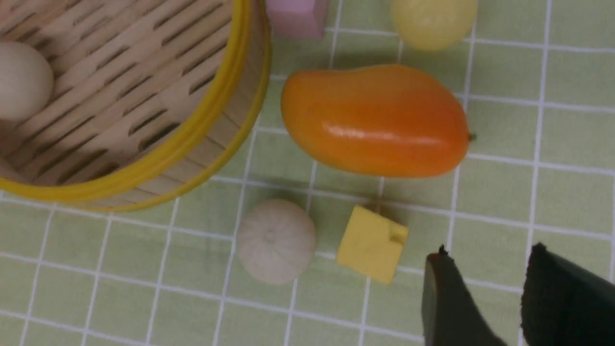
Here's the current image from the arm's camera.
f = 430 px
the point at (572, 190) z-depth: 27.6 centimeters
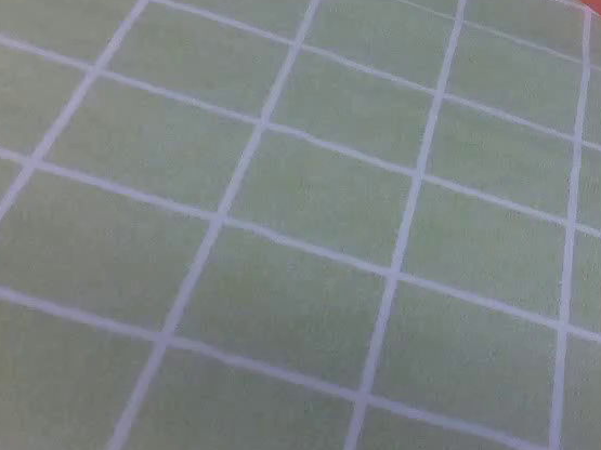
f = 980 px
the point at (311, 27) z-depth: 32.3 centimeters
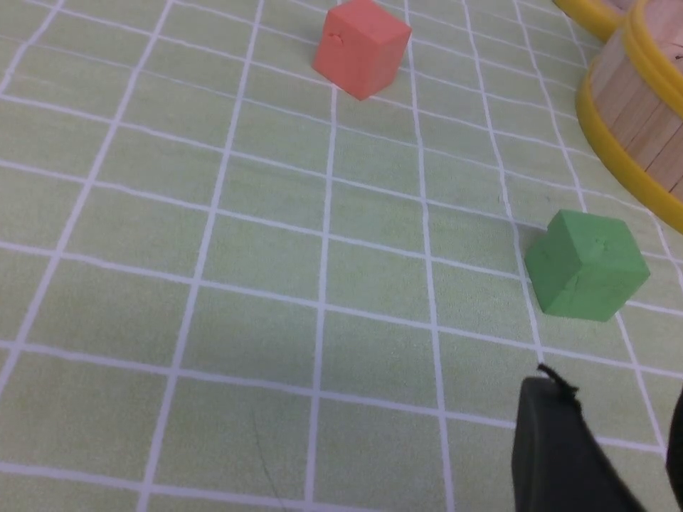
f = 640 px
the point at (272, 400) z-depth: 22.1 centimeters
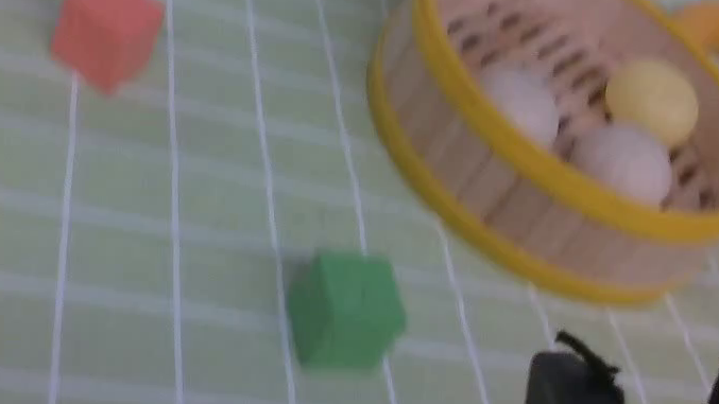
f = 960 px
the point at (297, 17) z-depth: 58.5 centimeters
